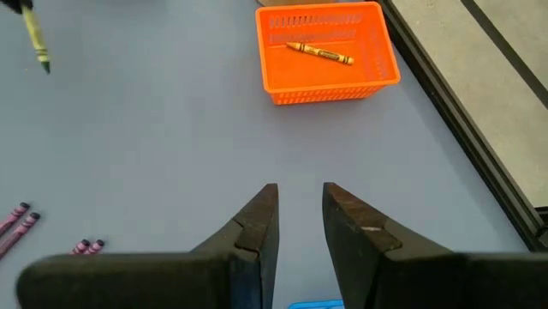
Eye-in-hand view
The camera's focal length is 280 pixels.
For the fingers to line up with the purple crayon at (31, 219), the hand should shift 0.271 m left.
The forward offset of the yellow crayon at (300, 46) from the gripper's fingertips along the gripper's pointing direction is 0.299 m.
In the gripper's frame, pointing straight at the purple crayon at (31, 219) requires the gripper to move down.
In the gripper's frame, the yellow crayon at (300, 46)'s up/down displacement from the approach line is 0.059 m up.
